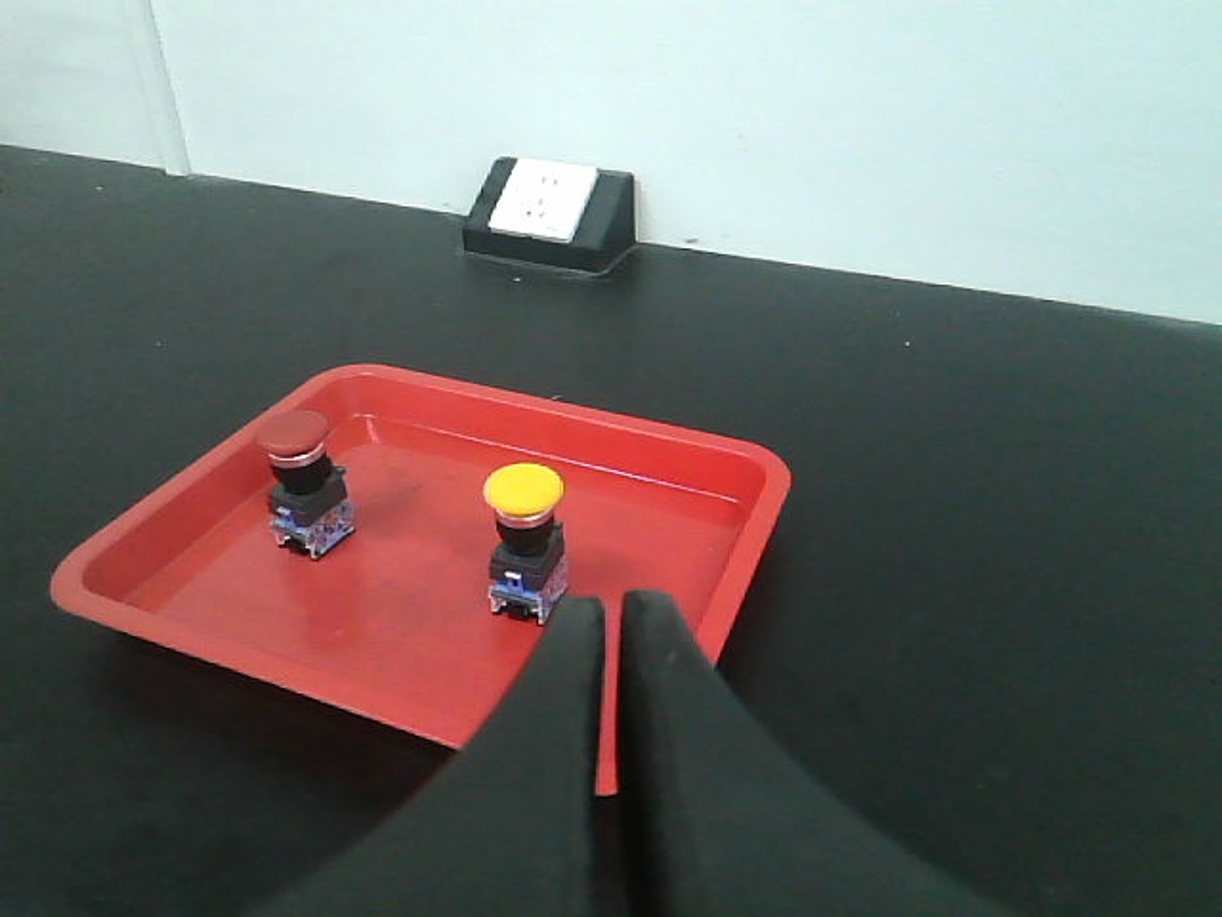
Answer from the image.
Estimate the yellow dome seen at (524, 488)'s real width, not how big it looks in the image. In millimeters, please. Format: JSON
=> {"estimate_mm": 38}
